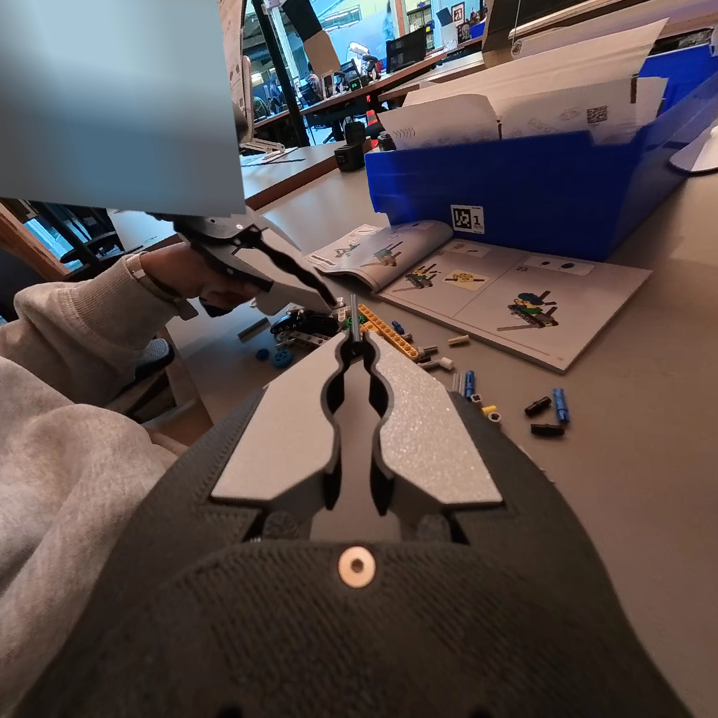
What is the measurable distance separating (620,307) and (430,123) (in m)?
0.23

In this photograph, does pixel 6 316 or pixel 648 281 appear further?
pixel 6 316

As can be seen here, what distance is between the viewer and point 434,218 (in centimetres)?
36.5

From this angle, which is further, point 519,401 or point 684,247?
point 684,247

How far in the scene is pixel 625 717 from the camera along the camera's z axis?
3.7cm

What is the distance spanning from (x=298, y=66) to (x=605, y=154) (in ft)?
21.17

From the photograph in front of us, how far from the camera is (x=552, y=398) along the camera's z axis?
188 millimetres

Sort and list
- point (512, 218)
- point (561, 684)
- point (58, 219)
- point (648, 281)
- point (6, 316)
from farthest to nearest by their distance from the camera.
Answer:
point (6, 316) > point (58, 219) > point (512, 218) > point (648, 281) > point (561, 684)

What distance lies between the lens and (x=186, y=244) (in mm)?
288

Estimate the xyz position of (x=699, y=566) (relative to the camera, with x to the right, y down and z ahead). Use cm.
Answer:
(13.5, 8.2, 12.0)

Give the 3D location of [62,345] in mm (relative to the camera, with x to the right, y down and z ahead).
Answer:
(-284, -13, 288)

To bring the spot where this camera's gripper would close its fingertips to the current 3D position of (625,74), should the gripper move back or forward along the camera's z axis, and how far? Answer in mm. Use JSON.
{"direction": "forward", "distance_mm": 23}

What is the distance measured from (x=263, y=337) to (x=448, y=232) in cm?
24.7

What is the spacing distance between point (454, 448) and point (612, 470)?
5.22 inches

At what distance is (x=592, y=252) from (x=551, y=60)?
0.470 feet

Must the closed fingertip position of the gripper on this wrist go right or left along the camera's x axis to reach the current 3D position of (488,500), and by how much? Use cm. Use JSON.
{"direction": "right", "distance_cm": 2.8}

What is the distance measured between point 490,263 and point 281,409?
0.29 metres

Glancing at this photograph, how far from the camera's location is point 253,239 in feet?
0.97

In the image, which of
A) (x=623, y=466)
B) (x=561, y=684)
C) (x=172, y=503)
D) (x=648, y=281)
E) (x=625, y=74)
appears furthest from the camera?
(x=648, y=281)

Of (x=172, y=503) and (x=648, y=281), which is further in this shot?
(x=648, y=281)

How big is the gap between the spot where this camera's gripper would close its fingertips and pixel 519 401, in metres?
0.12

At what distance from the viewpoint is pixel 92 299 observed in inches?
11.27

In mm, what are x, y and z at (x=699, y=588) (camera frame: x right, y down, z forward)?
(131, 88, 116)

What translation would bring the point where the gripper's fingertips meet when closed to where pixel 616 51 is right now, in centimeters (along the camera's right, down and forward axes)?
(15.3, -16.8, 2.6)

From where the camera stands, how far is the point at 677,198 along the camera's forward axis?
0.30 metres

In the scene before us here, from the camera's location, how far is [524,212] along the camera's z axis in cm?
27.6

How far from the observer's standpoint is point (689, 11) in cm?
24.9
